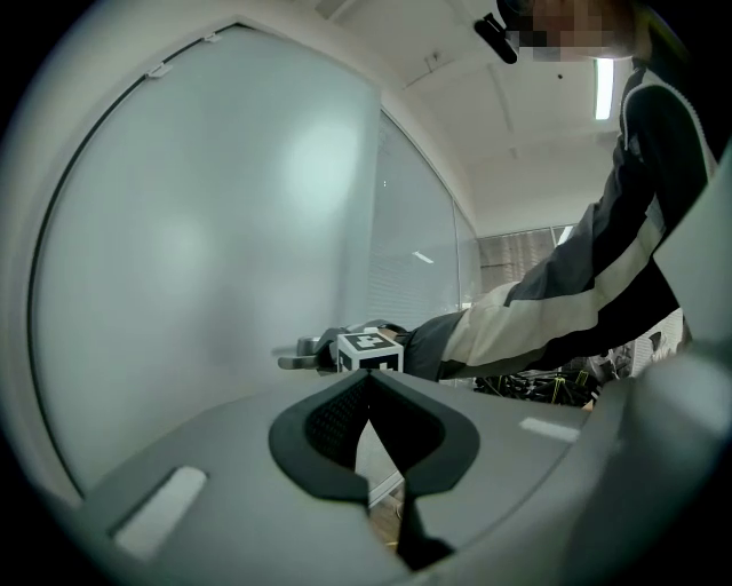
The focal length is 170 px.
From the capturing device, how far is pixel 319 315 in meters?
0.51

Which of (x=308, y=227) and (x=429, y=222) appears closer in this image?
(x=308, y=227)

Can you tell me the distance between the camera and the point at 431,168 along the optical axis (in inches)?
47.35

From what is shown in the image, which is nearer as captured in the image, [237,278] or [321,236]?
[237,278]

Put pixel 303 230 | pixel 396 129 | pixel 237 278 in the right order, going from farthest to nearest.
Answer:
pixel 396 129 > pixel 303 230 > pixel 237 278

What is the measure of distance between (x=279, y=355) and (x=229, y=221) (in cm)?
37.3

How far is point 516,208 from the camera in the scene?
5.773 ft

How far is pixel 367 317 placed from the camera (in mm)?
639

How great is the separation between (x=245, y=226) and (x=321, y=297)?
29.4cm

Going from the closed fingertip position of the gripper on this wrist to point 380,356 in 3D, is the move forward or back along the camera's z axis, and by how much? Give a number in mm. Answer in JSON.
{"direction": "forward", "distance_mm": 73}

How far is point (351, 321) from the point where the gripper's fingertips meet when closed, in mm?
491

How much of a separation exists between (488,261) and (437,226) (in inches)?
64.51

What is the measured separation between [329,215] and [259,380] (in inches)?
21.37

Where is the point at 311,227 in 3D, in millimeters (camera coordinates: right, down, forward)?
(-175, -197, 509)

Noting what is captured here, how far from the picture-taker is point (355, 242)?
616 mm

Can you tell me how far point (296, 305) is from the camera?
0.47 metres

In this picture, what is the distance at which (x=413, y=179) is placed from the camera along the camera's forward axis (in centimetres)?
96.8

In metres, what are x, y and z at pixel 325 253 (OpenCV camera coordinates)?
(-0.135, -0.117, 0.537)

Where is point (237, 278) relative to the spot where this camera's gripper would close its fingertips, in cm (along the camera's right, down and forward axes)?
(-32.6, -8.1, 25.3)

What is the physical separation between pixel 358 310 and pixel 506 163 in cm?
280.8

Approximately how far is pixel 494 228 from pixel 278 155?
2.57m

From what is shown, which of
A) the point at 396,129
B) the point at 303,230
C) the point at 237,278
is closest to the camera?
the point at 237,278

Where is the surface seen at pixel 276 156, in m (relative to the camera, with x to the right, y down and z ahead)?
(-0.287, -0.421, 0.424)

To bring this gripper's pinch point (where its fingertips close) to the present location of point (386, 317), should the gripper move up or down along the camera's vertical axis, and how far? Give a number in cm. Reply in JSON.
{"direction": "down", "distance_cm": 6.3}

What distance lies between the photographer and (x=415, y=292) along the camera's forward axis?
897 mm

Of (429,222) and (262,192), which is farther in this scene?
(429,222)

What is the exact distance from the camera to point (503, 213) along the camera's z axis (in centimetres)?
185.5
